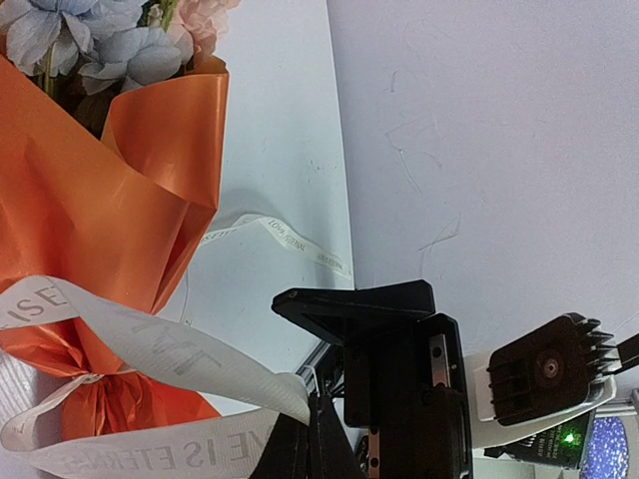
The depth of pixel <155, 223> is 0.122 metres.
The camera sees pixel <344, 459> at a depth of 0.060 metres.
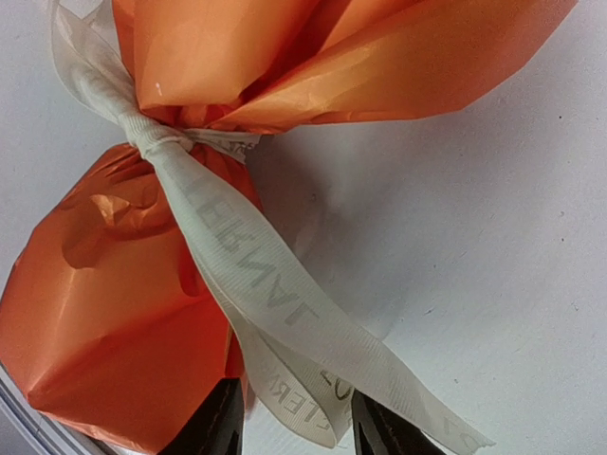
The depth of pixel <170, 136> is 0.088 metres.
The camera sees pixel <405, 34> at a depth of 0.068 metres.
